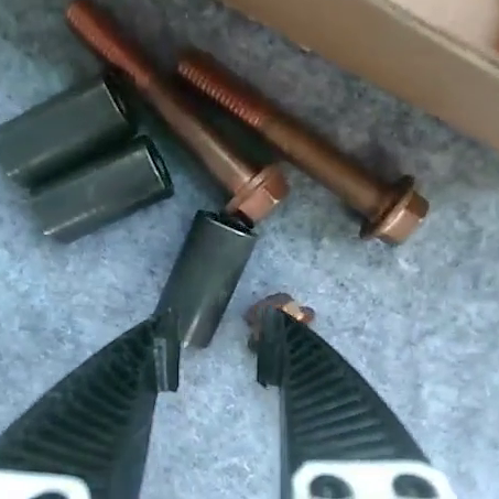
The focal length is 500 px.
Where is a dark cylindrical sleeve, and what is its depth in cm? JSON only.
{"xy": [206, 273], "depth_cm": 13.2}
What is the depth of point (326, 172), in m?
0.134
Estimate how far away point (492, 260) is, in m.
0.141
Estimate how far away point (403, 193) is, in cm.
13.2
